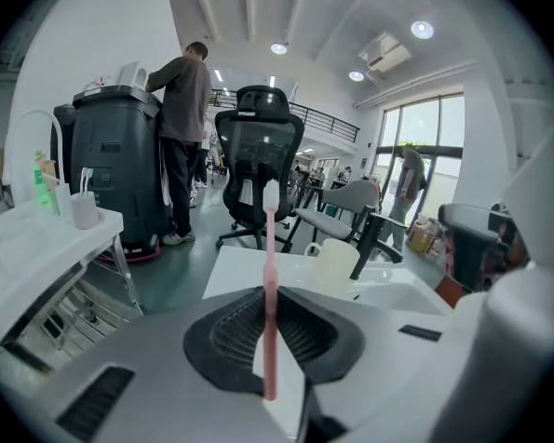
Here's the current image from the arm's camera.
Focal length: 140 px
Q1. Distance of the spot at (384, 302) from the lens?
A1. around 28.1 centimetres

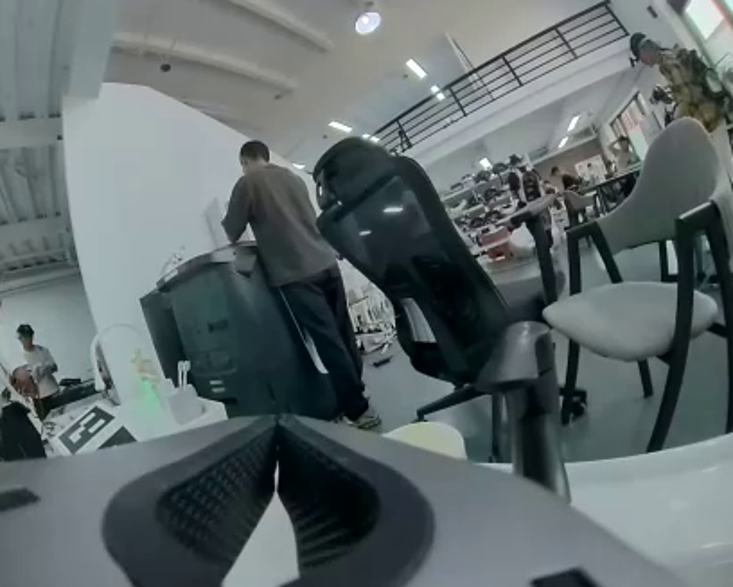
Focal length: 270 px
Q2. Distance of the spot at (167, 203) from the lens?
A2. around 200.9 centimetres

